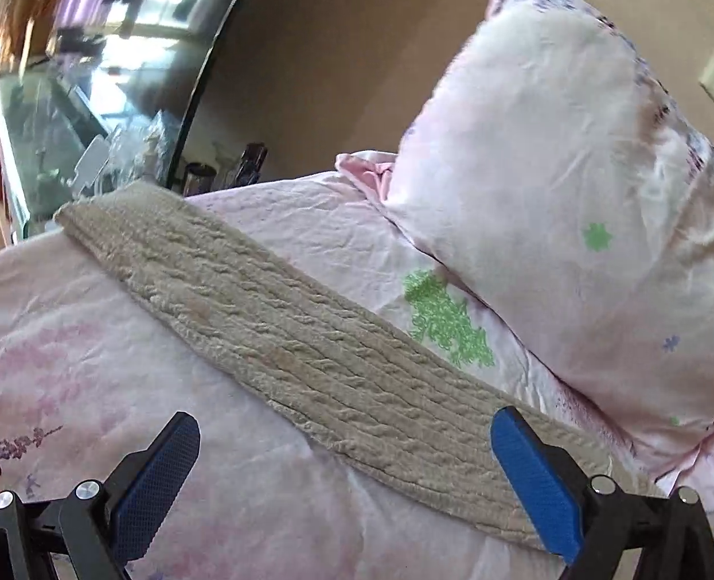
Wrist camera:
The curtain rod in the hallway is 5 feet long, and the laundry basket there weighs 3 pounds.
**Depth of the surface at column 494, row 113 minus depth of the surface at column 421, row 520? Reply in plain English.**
Around 10.7 centimeters deeper.

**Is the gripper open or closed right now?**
The gripper is open, with its two fingers spread wide apart.

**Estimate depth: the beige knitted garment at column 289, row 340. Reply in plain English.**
17.8 centimeters or so.

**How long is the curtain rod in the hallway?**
The curtain rod in the hallway is 5 feet long.

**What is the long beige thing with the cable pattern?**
It is a piece of cable-knit fabric, perhaps a folded garment or a scarf.

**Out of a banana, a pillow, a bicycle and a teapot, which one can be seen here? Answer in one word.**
Pillow

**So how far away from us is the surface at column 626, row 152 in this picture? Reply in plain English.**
Roughly 21.4 centimeters from the viewpoint.

